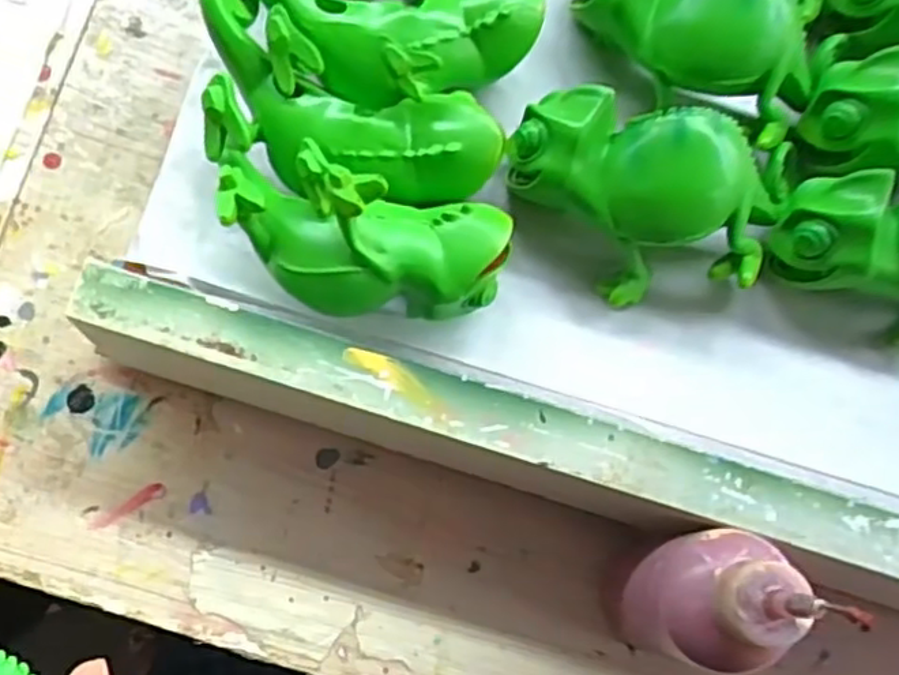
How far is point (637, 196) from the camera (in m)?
0.245
